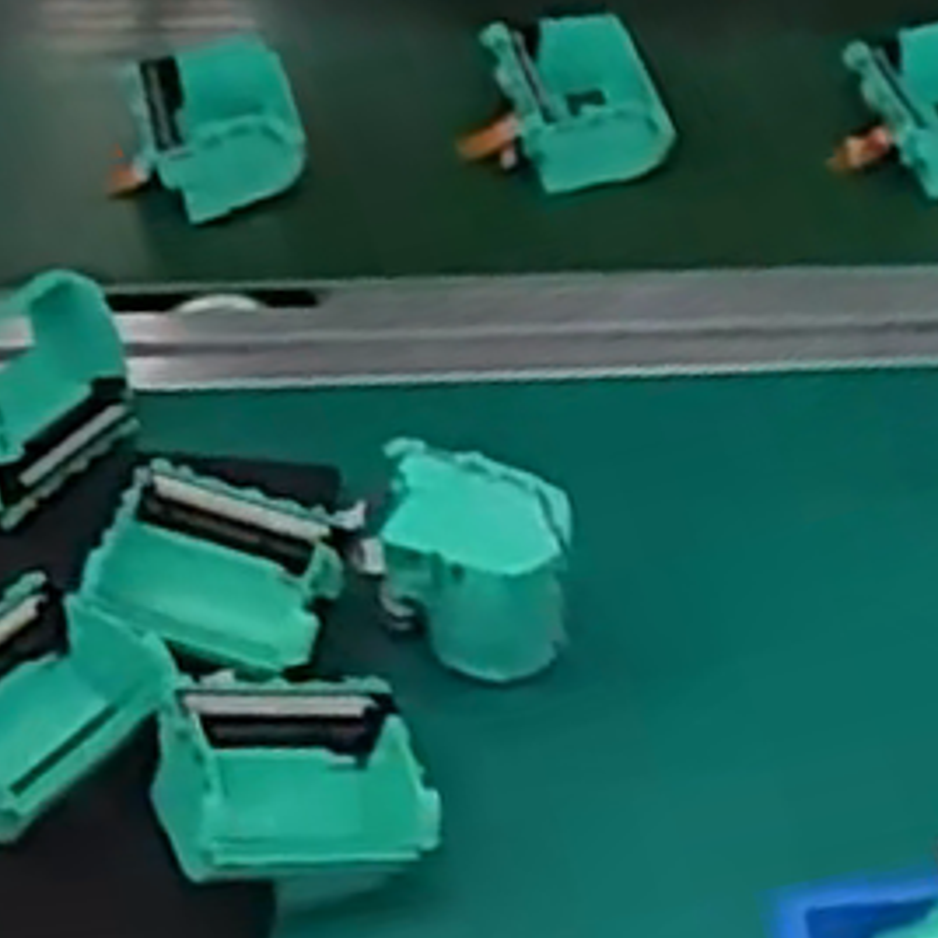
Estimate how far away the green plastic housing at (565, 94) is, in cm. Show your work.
Edge pixels: (556, 17), (608, 186)
True size: about 7.0 cm
Apparent size = sqrt((608 - 556)^2 + (186 - 17)^2) = 177 px
Focal length: about 2120 px
Depth = focal length * true size / apparent size = 2120 * 7.0 / 177 = 83.8 cm
